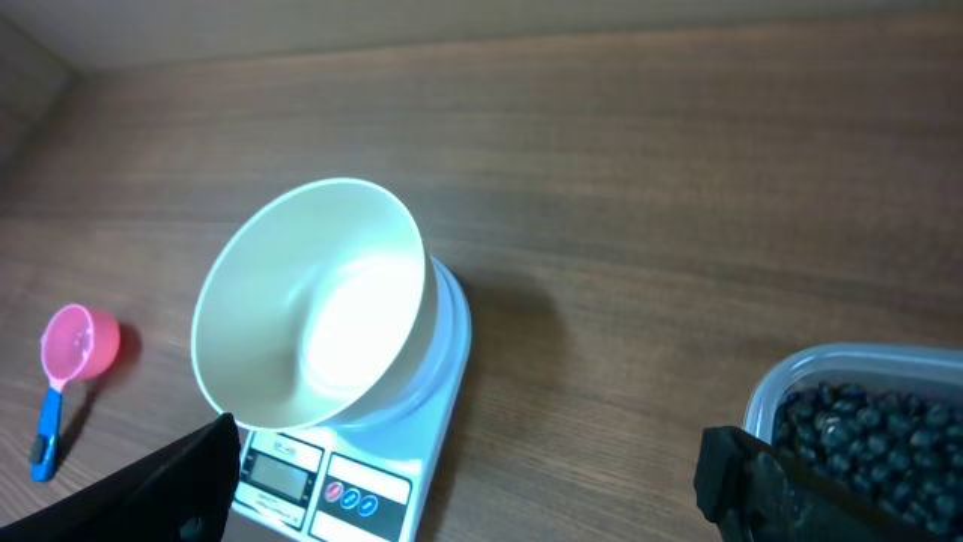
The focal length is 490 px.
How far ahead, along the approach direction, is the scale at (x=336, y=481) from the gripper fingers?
16.8 cm
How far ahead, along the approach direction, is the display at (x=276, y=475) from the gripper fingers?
18.2 cm
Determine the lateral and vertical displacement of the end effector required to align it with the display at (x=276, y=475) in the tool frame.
14.5 cm left, then 20.7 cm down
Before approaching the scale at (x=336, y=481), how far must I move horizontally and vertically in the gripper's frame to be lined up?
9.6 cm left, then 19.6 cm down
